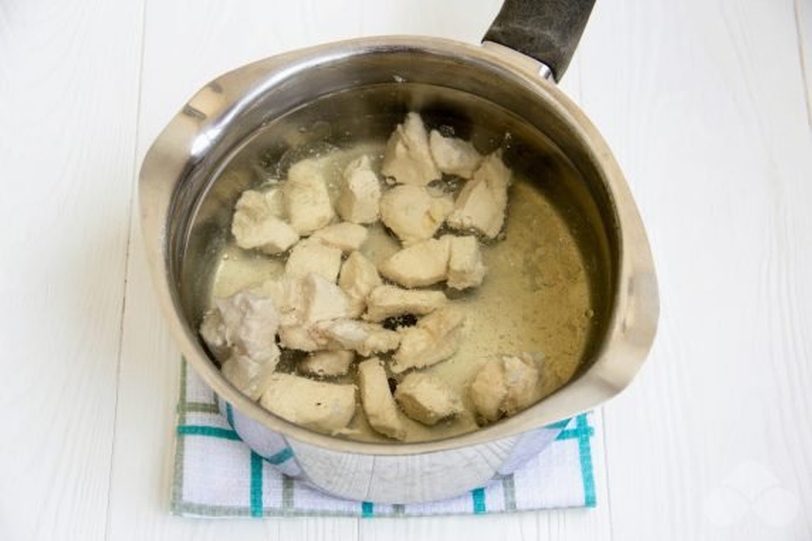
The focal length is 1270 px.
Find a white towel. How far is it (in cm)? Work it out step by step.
Location: (280, 494)
Opposite edges: (175, 466), (592, 486)
Size in pixels = √((592 - 175)² + (486 - 466)²) = 417 px
True size ≈ 15.2 cm
Distance from the camera = focal length · true size / size in pixels = 1270 · 15.2 / 417 = 46.3 cm
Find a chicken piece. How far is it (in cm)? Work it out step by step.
Location: (310, 402)
Opposite edges: (264, 392), (354, 412)
Size in pixels = √((354 - 264)² + (412 - 392)²) = 92 px
True size ≈ 3.2 cm
Distance from the camera = focal length · true size / size in pixels = 1270 · 3.2 / 92 = 44.2 cm
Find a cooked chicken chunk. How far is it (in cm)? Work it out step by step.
Location: (437, 263)
Opposite edges: (381, 267), (481, 260)
Size in pixels = √((481 - 381)² + (267 - 260)²) = 100 px
True size ≈ 3.8 cm
Distance from the camera = focal length · true size / size in pixels = 1270 · 3.8 / 100 = 48.3 cm
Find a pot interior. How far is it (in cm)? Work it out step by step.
Location: (354, 124)
Opposite edges: (217, 141), (613, 264)
Size in pixels = √((613 - 217)² + (264 - 141)²) = 415 px
True size ≈ 15.7 cm
Distance from the camera = focal length · true size / size in pixels = 1270 · 15.7 / 415 = 48.0 cm
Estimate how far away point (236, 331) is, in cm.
43.7
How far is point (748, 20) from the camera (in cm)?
56.3
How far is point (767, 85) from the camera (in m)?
0.551
